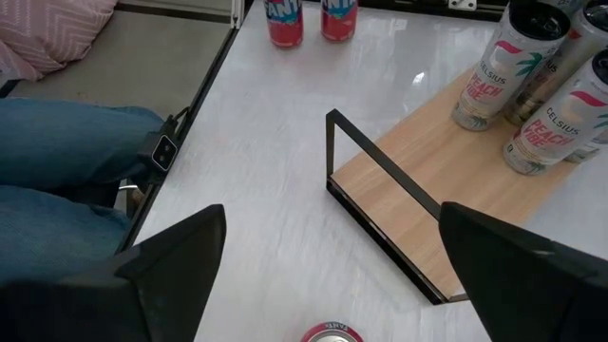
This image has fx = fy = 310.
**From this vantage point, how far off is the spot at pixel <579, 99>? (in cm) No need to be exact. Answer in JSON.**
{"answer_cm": 27}

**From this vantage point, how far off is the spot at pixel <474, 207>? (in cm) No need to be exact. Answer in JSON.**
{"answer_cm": 37}

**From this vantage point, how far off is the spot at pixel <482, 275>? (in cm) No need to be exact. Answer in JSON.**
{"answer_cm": 8}

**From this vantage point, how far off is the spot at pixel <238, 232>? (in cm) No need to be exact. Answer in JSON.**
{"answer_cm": 44}

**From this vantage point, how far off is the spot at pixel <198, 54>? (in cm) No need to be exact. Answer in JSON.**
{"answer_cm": 174}

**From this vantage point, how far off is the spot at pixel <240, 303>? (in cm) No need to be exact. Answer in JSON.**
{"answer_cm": 40}

